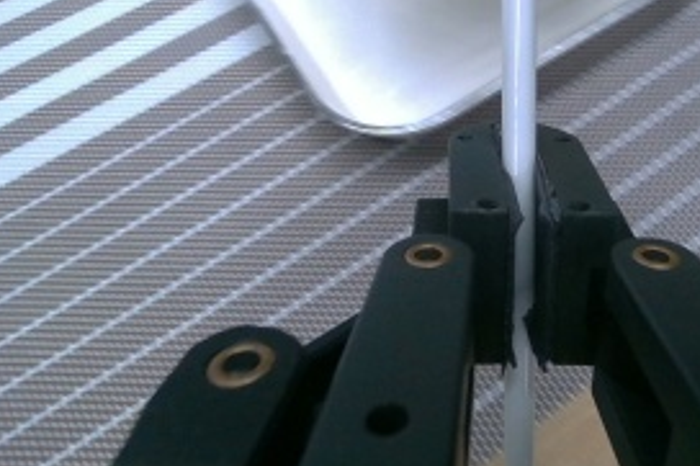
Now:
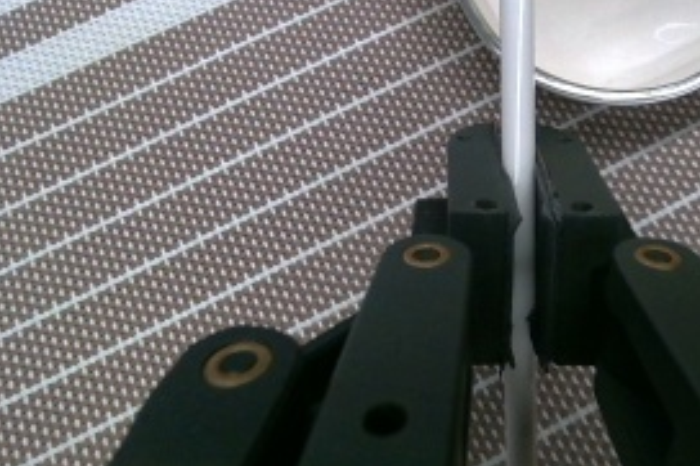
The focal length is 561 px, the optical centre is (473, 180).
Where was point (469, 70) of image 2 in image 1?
[317, 134]
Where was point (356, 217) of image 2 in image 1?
[242, 241]
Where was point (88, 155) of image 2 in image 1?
[49, 225]
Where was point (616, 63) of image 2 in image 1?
[415, 116]
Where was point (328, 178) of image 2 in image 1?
[222, 218]
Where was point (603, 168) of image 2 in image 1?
[410, 186]
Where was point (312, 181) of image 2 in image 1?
[211, 221]
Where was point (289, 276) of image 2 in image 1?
[196, 287]
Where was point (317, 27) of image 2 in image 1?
[212, 118]
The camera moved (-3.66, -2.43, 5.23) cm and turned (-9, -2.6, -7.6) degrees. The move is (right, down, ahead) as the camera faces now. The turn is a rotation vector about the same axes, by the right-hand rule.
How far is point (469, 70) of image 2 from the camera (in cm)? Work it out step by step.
Same point in image 1: (317, 134)
Lens distortion: small
With the camera's turn undone = (317, 134) rotated by (9, 2.6, 7.6) degrees = (354, 26)
Parallax in x = 354 − 469 = -115 px
Pixels from centre = 354 − 473 = -119 px
Depth = (focal length × move right − pixels from centre × move ahead) / parallax = (561 × (-3.66) − (-119) × 5.23) / (-115) = (-2053.26 − (-622.37)) / (-115) = -1430.89 / (-115) = 12.4 cm
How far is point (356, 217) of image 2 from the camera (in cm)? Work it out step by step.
Same point in image 1: (242, 241)
Lens distortion: small
With the camera's turn undone = (242, 241) rotated by (9, 2.6, 7.6) degrees = (271, 124)
Parallax in y = 124 − 217 = -93 px
Pixels from centre = 124 − 180 = -56 px
Depth = (focal length × move down − pixels from centre × move ahead) / parallax = (561 × (-2.43) − (-56) × 5.23) / (-93) = (-1363.23 − (-292.88)) / (-93) = -1070.35 / (-93) = 11.5 cm
